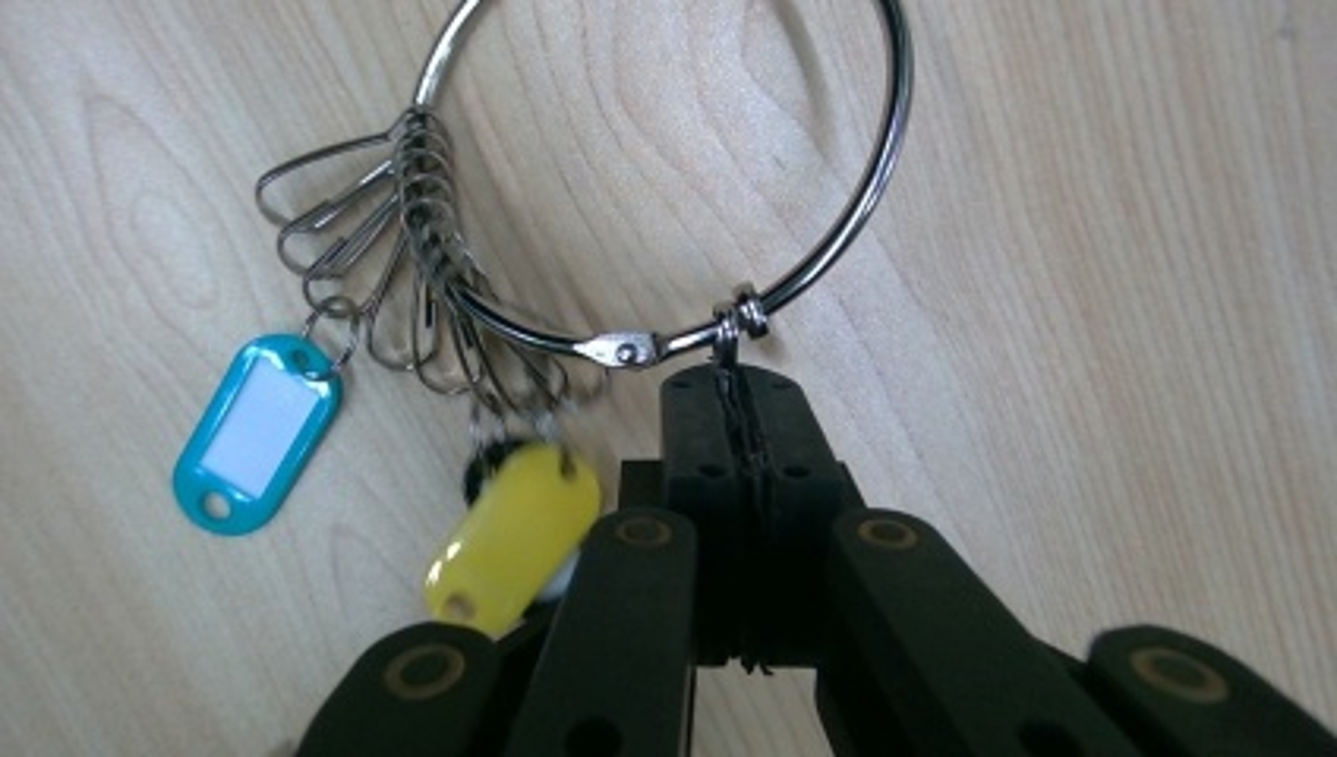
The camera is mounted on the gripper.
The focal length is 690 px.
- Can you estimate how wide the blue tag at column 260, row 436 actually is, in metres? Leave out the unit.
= 0.022
